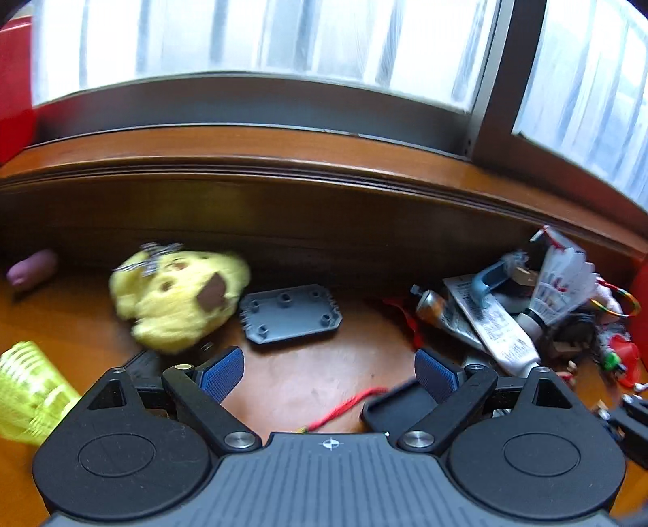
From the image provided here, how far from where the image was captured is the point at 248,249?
0.221 meters

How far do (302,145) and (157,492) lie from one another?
234 mm

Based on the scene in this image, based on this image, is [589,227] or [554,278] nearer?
[554,278]

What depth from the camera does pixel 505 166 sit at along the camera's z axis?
295mm

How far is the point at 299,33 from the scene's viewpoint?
0.301 m

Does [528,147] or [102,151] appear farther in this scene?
[528,147]

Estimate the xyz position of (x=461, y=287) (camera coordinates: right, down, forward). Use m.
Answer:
(0.107, 0.008, 0.236)

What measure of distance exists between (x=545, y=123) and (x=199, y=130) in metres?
0.430

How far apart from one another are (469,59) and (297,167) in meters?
0.347

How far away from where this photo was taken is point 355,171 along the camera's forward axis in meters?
0.200

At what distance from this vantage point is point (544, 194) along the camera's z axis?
27.9 centimetres

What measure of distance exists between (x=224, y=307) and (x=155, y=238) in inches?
3.58

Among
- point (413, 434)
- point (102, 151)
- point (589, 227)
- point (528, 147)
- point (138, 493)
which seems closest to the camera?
point (138, 493)

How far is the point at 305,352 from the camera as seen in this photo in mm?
197

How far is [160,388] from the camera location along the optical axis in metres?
0.083

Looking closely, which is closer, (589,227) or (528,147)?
(589,227)

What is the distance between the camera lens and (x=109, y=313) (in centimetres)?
18.7

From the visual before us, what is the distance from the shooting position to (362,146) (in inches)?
9.71

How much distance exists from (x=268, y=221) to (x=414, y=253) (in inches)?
4.50

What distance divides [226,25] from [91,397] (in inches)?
16.92

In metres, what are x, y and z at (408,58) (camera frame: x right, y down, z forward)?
(0.106, -0.300, 0.329)

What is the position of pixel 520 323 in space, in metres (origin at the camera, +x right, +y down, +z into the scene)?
(0.151, 0.037, 0.206)

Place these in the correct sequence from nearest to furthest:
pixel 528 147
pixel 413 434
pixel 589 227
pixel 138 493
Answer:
pixel 138 493
pixel 413 434
pixel 589 227
pixel 528 147
